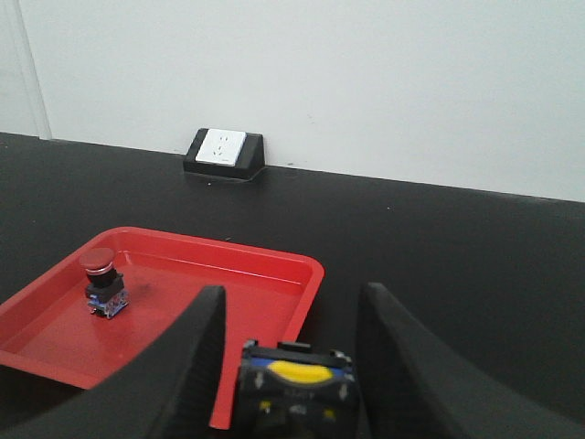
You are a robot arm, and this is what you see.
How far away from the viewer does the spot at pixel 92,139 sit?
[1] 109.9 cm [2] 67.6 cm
[1]
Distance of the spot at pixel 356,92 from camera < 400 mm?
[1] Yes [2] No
[2]
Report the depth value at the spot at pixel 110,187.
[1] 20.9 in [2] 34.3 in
[2]
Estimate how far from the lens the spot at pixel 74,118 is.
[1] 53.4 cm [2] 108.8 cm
[2]
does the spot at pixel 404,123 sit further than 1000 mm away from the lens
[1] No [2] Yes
[1]
